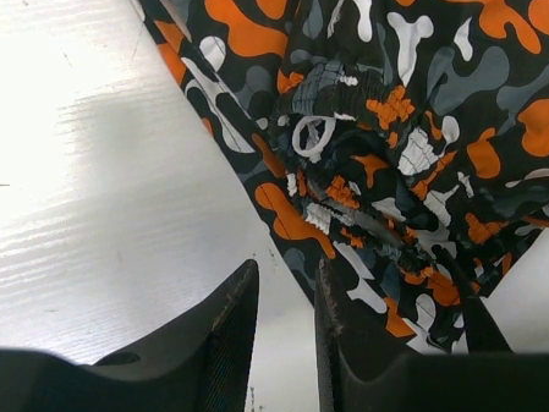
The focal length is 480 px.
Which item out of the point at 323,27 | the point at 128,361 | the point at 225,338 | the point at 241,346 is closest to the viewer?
the point at 128,361

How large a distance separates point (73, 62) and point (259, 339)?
0.182 meters

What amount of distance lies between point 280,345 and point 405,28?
0.194 meters

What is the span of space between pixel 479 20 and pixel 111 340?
256 millimetres

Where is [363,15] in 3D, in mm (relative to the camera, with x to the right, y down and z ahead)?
(41, -86, 216)

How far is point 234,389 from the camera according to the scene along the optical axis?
0.108 metres

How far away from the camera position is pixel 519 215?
0.909 feet

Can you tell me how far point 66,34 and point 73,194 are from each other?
0.250ft

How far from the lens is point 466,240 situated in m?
0.293

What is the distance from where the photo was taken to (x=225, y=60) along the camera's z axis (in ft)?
0.820

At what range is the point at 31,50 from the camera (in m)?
0.229

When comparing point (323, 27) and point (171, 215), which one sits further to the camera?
point (171, 215)

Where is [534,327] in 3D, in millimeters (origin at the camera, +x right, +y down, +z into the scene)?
(209, 97, 370)

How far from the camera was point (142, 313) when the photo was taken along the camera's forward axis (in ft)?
0.872

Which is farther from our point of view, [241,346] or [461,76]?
[461,76]

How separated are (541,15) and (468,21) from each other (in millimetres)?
40

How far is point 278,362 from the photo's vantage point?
0.298 meters

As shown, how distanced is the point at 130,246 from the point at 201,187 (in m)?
0.048

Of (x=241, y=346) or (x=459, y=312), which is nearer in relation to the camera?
(x=241, y=346)

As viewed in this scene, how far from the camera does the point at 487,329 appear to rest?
8.12 inches

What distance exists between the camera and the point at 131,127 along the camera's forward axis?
248 mm

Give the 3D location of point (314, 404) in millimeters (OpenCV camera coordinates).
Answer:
(27, 131, 312)

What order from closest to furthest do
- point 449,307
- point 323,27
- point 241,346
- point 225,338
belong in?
point 225,338
point 241,346
point 323,27
point 449,307
